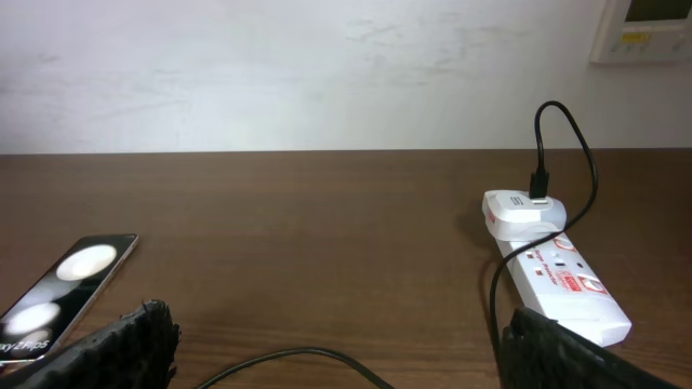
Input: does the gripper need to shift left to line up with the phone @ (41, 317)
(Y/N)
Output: Y
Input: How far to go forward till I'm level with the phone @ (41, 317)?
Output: About 0.164 m
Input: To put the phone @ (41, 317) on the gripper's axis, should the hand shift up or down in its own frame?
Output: Down
